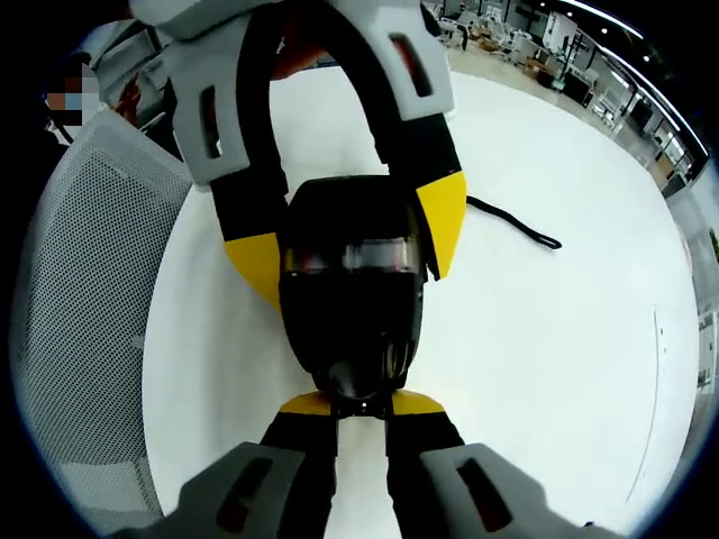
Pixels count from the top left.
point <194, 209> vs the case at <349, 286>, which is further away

Point <194, 209>, it's more distant.

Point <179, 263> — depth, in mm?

Roughly 159 mm.

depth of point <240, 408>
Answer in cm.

About 12.0 cm.

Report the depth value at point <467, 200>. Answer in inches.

It's 6.4 in away.

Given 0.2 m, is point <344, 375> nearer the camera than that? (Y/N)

Y

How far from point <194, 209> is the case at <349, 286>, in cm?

Estimated: 20.7 cm.

